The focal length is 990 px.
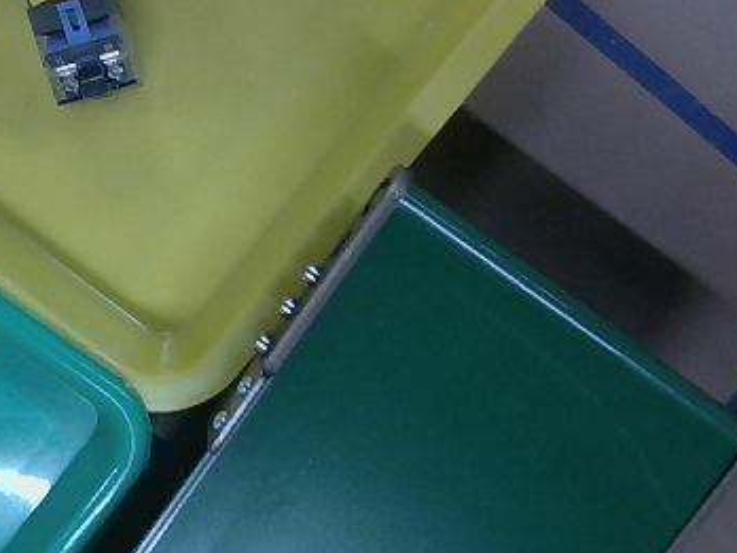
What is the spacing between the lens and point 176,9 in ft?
1.202

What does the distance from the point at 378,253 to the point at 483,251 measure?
0.036 m

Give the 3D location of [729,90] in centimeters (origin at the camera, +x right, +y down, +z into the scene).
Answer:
(14.2, -7.4, 40.5)

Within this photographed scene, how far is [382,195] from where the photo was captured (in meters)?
0.325

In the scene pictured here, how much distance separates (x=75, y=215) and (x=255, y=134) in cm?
7.6

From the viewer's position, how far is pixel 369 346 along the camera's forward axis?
330 millimetres

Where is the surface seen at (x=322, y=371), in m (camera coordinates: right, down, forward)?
(-0.015, 0.032, 0.329)

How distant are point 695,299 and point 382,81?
0.158 meters

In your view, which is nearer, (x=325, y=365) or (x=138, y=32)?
(x=325, y=365)

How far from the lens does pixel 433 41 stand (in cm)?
37.4

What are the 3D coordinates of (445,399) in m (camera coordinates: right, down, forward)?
(0.026, 0.042, 0.336)

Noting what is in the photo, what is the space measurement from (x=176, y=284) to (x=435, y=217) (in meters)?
0.114

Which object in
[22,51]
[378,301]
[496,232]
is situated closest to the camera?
[378,301]

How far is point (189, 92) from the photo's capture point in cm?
37.2

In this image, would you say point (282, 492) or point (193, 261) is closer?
point (282, 492)

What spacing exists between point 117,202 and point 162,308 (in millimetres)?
45

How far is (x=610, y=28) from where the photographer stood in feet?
1.290

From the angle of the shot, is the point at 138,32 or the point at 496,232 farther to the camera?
the point at 496,232

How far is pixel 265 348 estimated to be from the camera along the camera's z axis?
33.2 cm

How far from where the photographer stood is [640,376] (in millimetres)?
344

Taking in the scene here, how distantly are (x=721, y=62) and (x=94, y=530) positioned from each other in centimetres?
30.4

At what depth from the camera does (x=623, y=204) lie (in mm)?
406

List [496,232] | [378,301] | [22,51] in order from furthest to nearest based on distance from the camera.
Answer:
[496,232] > [22,51] > [378,301]
